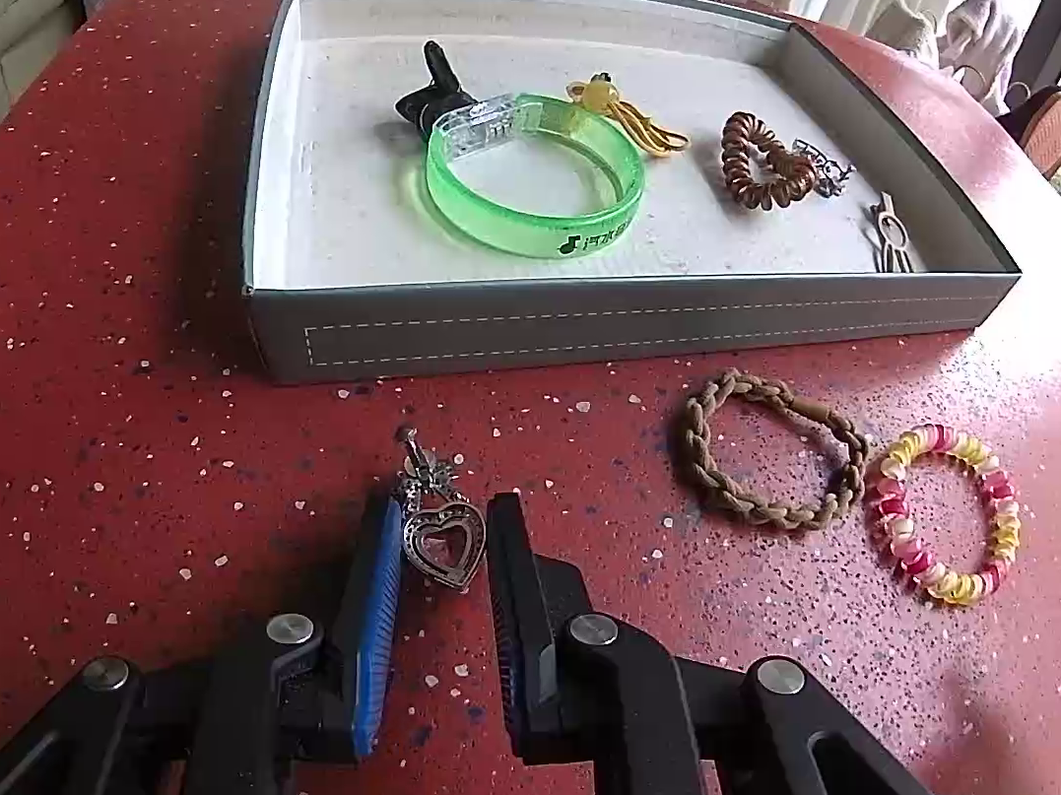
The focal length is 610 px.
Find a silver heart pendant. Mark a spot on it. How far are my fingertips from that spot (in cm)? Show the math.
Where the fingertips would meet: pixel (444, 515), depth: about 13.1 cm
Silver heart pendant: pixel (446, 538), depth: about 13.2 cm
Ahead = object depth - fingertip depth = 13.2 - 13.1 = 0.1 cm
Right of the fingertips: about 0.0 cm
Down from the fingertips: about 0.6 cm
Total distance = sqrt(ahead^2 + right^2 + down^2) = sqrt(0.1^2 + 0.0^2 + 0.6^2) = 0.6 cm
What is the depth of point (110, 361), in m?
0.159
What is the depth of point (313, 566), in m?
0.130
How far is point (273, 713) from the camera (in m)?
0.062
